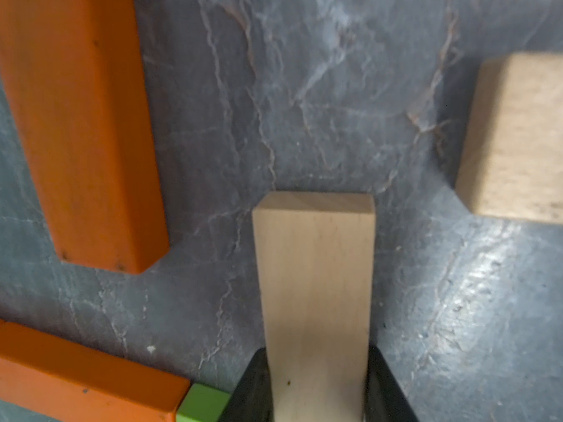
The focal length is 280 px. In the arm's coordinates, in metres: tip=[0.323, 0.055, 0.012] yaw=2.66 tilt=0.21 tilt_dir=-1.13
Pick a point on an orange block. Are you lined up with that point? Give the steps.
Orange block: at (58, 16)
Spot straight below the gripper: (322, 369)
Gap right in the image ≈ -0.058 m
Gap up in the image ≈ 0.096 m
Image right, in the arm's axes = (cos(yaw), sin(yaw)) = (cos(2.66), sin(2.66)) = (-0.886, 0.463)
Image up, in the arm's axes = (-sin(yaw), cos(yaw)) = (-0.463, -0.886)
Move = gap right × image right + gap up × image up = -0.058 × (-0.886, 0.463) + 0.096 × (-0.463, -0.886) = (0.007, -0.112) m
New position = tip + move = (0.323, 0.055) + (0.007, -0.112) = (0.330, -0.057) m
Distance to move = √(0.007² + (-0.112)²) = 0.112 m
Lined up (within 0.02 m)? 0.112 ≥ 0.02, so no
